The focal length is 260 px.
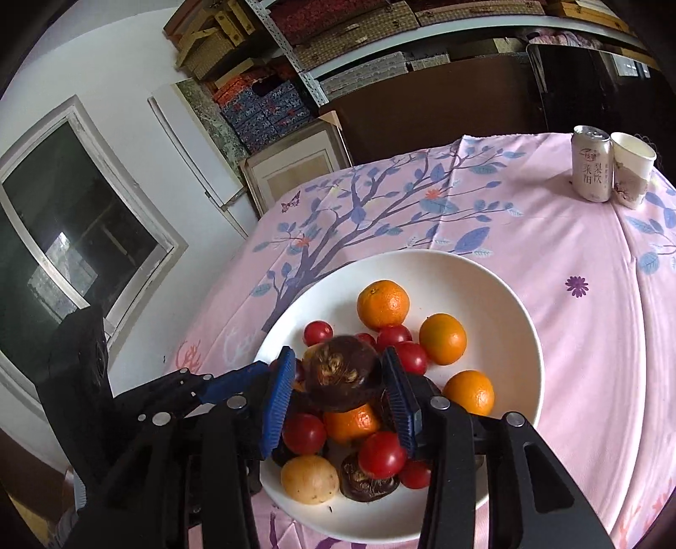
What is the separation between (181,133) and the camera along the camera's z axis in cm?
102.4

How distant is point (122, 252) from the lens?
0.960 metres

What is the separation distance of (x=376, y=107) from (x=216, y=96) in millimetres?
985

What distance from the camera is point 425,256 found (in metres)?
0.239

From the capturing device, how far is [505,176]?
0.308 m

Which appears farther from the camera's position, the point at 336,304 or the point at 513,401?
the point at 336,304

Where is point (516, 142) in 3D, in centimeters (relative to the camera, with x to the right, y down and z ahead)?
(33.1, -27.4, 34.8)

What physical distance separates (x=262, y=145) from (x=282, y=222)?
1.098m

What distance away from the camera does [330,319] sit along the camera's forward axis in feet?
0.916

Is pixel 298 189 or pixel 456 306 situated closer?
pixel 456 306

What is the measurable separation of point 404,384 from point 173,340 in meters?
1.310

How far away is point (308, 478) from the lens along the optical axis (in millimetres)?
138

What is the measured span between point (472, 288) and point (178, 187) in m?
1.409

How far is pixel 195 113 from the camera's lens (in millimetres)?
1060

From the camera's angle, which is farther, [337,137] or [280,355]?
[337,137]

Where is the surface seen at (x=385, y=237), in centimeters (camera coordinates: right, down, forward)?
(6.2, -6.9, 35.0)

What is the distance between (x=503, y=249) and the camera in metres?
0.240

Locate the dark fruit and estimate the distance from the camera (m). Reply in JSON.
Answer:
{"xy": [341, 376], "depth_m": 0.106}
